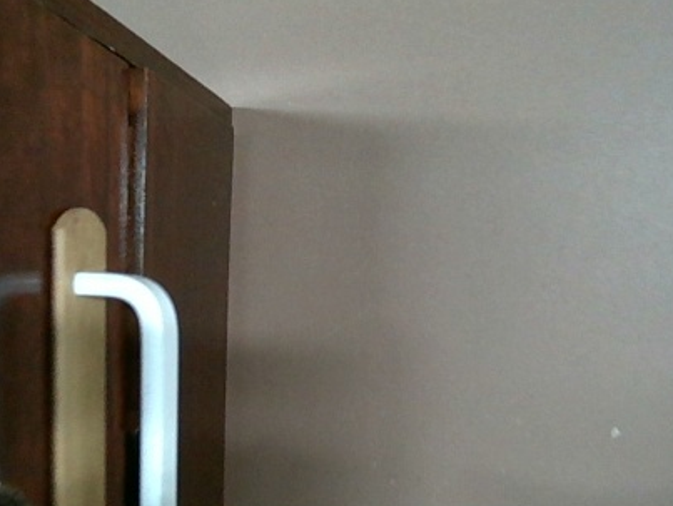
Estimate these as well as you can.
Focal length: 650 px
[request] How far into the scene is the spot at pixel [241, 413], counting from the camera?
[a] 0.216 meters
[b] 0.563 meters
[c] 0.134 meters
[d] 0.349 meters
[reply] [d] 0.349 meters
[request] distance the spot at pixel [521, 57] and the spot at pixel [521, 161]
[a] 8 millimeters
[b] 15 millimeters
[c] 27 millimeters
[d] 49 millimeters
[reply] [d] 49 millimeters
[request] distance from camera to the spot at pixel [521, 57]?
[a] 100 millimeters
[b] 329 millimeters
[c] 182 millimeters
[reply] [b] 329 millimeters
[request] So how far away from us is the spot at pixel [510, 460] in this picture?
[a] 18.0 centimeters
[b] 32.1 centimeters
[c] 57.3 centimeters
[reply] [b] 32.1 centimeters
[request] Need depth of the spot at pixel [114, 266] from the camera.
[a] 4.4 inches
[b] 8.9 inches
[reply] [b] 8.9 inches
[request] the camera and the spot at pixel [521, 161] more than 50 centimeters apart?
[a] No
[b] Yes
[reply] [a] No
